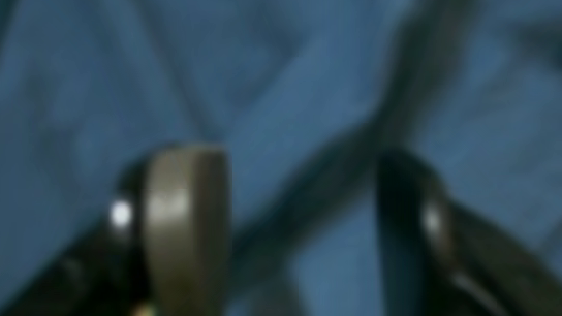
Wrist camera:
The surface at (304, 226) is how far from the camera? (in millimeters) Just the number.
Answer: 173
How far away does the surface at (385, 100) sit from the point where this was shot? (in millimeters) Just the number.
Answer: 168
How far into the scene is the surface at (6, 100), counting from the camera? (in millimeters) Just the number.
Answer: 201
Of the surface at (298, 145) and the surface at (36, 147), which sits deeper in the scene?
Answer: surface at (36, 147)
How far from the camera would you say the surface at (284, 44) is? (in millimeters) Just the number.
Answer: 184
